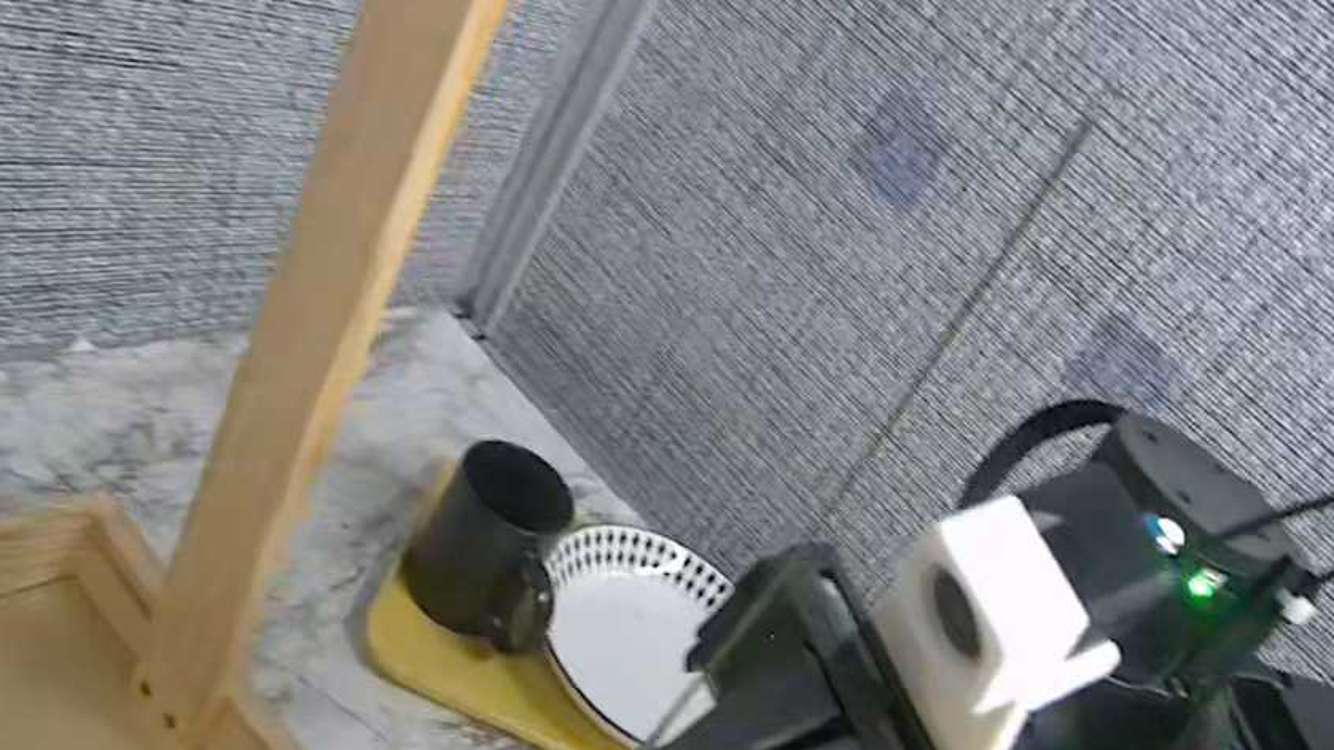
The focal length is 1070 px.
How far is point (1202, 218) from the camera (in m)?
0.720
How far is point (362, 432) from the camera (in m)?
0.787
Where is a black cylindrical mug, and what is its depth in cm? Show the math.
Position in the image: (471, 561)
Opposite edges: (458, 631), (534, 452)
Apparent span = sqrt((534 - 458)**2 + (631 - 452)**2) = 194 px
Actual span ~ 11.9 cm
Depth = focal length * actual span / apparent span = 1070 * 11.9 / 194 = 65.6 cm
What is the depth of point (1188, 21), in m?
0.703
